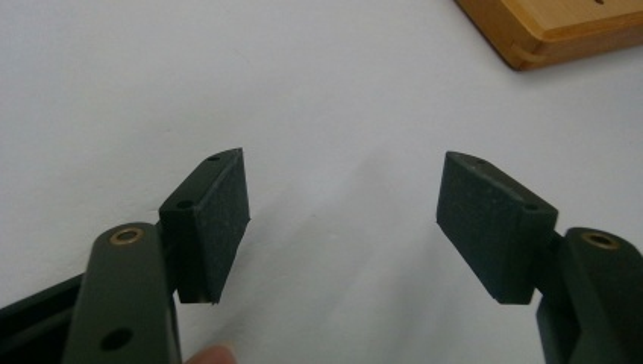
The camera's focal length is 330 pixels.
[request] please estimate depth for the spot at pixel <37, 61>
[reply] 5.5 inches or so.
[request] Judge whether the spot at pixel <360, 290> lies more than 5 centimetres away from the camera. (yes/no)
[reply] Yes
